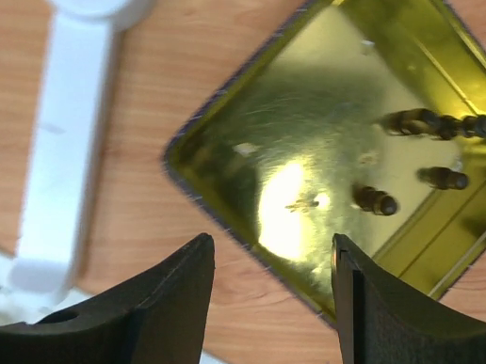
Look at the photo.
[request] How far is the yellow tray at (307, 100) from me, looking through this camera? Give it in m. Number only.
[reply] 0.257
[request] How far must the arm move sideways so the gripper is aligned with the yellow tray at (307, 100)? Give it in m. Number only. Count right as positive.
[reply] 0.018
